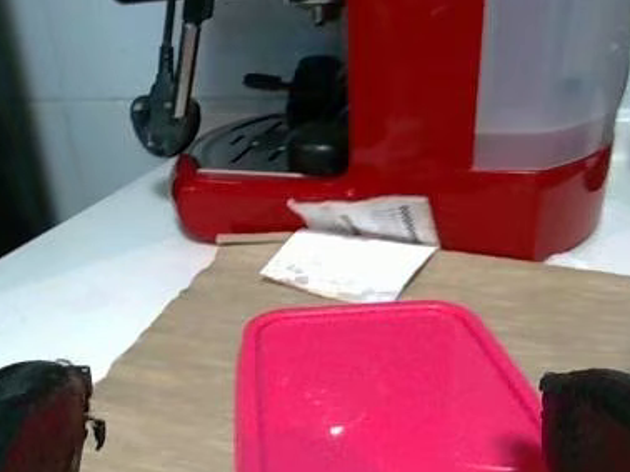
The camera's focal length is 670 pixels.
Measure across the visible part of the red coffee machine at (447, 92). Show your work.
Real size ≈ 27.7 cm
Edge pixels: (150, 92), (622, 92)
Size in pixels = 622 - 150 = 472 px
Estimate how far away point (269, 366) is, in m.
0.154
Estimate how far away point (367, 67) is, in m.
0.338
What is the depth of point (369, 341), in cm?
16.0
